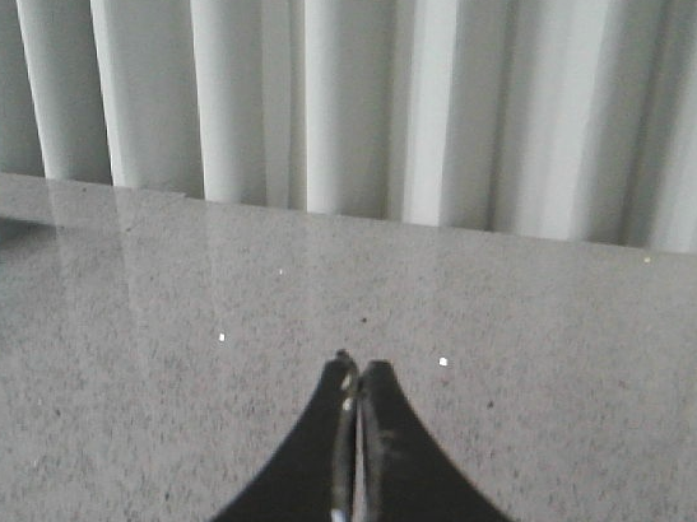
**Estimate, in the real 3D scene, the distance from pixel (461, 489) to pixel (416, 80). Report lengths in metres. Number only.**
0.569

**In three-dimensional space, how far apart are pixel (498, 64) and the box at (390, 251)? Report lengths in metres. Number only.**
Can't see any box

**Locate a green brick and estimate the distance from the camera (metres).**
No green brick in view

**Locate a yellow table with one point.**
No yellow table in this image

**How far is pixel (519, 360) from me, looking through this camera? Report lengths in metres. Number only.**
0.424

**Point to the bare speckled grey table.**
(556, 362)

